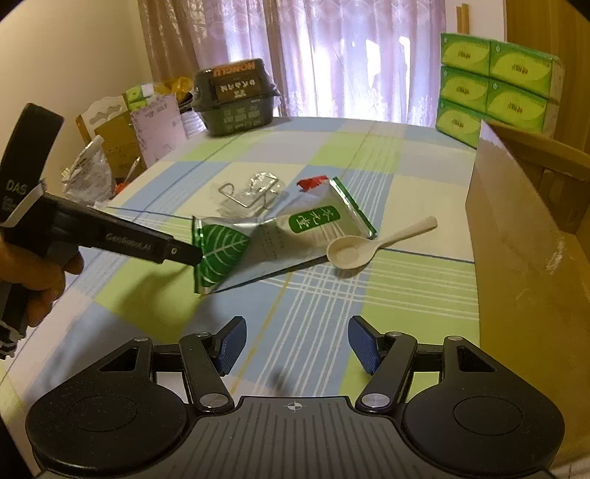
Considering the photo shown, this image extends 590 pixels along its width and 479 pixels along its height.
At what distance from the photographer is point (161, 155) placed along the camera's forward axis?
3.798ft

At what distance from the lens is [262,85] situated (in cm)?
54.3

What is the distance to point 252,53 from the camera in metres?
1.191

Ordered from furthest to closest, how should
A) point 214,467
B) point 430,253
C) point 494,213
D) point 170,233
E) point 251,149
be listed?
point 251,149, point 170,233, point 430,253, point 494,213, point 214,467

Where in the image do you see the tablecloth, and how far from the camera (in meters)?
(332, 294), 0.245 meters

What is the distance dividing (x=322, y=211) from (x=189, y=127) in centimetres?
139.8

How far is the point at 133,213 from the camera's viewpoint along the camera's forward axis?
0.402 m

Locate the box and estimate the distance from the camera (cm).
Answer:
(523, 235), 13.3 cm

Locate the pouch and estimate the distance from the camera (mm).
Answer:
(280,235), 255 mm

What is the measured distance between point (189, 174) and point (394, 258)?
38.9cm

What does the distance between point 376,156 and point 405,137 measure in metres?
0.130

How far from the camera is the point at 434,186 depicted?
360 millimetres

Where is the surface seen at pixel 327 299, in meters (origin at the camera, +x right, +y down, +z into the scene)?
(0.030, 0.039, 0.243)

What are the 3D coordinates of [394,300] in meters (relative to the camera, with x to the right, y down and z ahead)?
(0.090, 0.040, 0.232)

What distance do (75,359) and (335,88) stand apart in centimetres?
155.3

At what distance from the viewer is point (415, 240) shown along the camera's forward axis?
0.935 ft

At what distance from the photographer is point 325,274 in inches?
10.42

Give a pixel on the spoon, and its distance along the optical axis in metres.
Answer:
(372, 244), 0.281 metres

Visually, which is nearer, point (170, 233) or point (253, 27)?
point (170, 233)

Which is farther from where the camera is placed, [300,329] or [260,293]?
[260,293]

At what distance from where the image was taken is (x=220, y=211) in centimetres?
36.8
